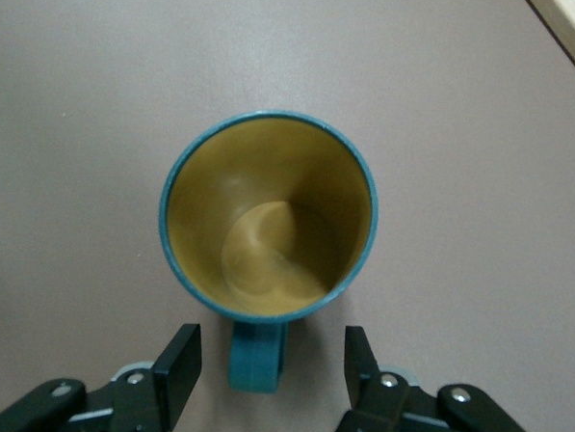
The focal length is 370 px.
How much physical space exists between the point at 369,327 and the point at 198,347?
0.101 metres

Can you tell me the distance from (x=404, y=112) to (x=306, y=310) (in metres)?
0.184

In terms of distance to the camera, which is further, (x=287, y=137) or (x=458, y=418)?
(x=287, y=137)

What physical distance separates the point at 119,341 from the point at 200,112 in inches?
6.13

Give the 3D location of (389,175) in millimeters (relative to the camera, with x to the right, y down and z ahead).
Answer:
(67, -27, 243)

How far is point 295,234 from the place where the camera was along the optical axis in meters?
0.230

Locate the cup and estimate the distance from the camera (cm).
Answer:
(269, 215), 23.4 cm

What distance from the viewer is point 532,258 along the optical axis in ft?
0.733

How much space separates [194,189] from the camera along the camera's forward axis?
0.164m

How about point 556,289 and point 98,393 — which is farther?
point 556,289

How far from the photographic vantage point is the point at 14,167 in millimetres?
251

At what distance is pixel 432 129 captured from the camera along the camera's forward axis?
0.253 metres

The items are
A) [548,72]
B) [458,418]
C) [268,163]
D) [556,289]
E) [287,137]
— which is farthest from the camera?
[548,72]

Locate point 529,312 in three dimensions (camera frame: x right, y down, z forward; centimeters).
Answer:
(14.1, 5.7, 21.4)

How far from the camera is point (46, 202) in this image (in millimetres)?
243

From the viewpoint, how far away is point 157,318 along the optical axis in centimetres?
21.8

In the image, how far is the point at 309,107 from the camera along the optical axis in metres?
0.261

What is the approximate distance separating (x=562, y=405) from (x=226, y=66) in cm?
29.7
